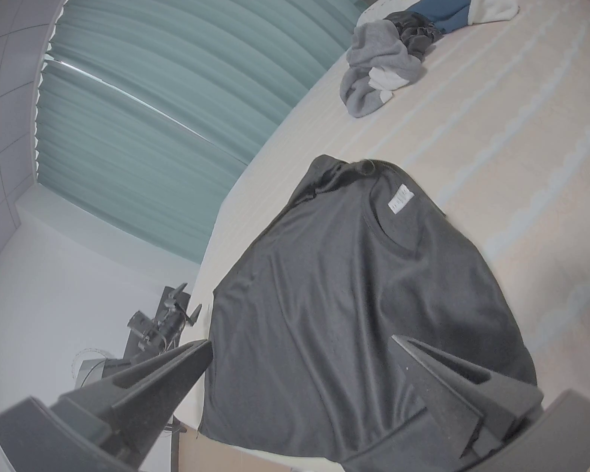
What's the depth of pixel x=460, y=156 in this frame? Reply in plain English. -> About 0.167 metres.
What's the depth of pixel x=445, y=139 in this frame? Reply in plain English. -> About 0.190 metres.
What's the depth of pixel x=241, y=358 in this frame? Reply in plain English. -> About 0.310 metres.
What's the depth of pixel x=333, y=103 in this frame? Reply in plain English. -> About 0.553 metres.
What's the depth of pixel x=210, y=231 in this frame? Reply in plain English. -> About 2.189 metres.
